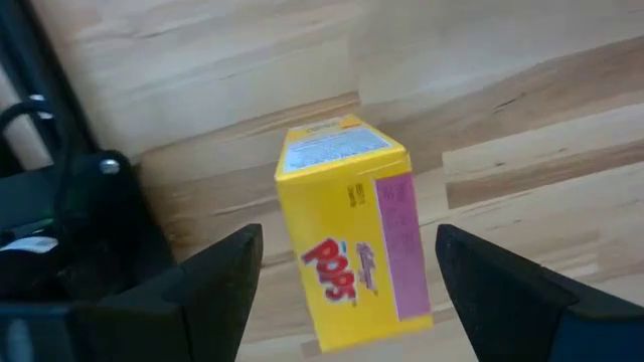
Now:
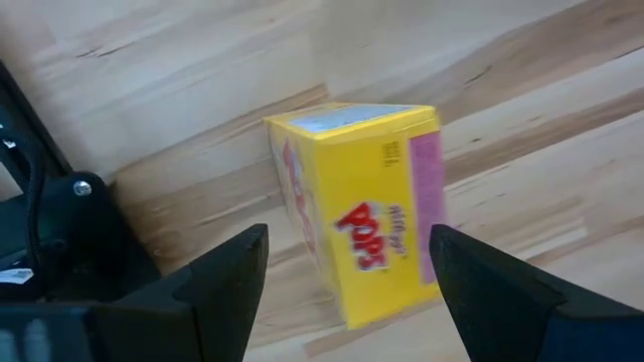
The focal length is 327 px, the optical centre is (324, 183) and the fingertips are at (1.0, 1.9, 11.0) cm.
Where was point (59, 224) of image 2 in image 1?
[84, 199]
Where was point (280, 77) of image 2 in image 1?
[314, 80]
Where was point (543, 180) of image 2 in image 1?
[563, 211]
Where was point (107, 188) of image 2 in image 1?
[132, 168]
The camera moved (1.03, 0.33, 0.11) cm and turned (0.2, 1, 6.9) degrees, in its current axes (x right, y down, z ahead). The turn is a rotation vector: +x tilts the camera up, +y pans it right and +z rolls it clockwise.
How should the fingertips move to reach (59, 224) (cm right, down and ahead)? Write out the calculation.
Match in image 1: (84, 199)
Lens distortion: small
Corrected for the turn = (84, 199) rotated by (-0.2, -1, -6.9) degrees = (79, 230)
Disparity in x = 79 - 59 = 20 px
Pixels from centre = 79 - 324 = -245 px
Depth = (focal length * move right - pixels from centre * move ahead) / disparity = (327 * 1.03 - (-245) * 0.11) / 20 = (336.81 - (-26.95)) / 20 = 363.76 / 20 = 18.2 cm
Right of the camera ≈ -14.9 cm
Down from the camera ≈ 2.3 cm
From the fingertips = (right, down, depth) - fingertips = (-14.9, 2.3, 18.2) - (1.0, 1.9, 11.0) = (-15.9, 0.4, 7.2) cm
Would the fingertips close on that exact spot? no
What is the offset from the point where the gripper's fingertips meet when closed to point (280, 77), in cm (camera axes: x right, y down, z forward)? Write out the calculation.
Match in image 1: (314, 80)
Lens distortion: small
Corrected for the turn = (314, 80) rotated by (-0.2, -1, -6.9) degrees = (296, 83)
Disparity in x = 296 - 280 = 16 px
Pixels from centre = 296 - 324 = -28 px
Depth = (focal length * move right - pixels from centre * move ahead) / disparity = (327 * 1.03 - (-28) * 0.11) / 16 = (336.81 - (-3.08)) / 16 = 339.89 / 16 = 21.2 cm
Right of the camera = (x - centre x) * depth / focal length = (280 - 324) * 21.2 / 327 = -2.9 cm
Down from the camera = (y - centre y) * depth / focal length = (77 - 183) * 21.2 / 327 = -6.9 cm
From the fingertips = (right, down, depth) - fingertips = (-2.9, -6.9, 21.2) - (1.0, 1.9, 11.0) = (-3.9, -8.8, 10.2) cm
Would the fingertips close on that exact spot? no
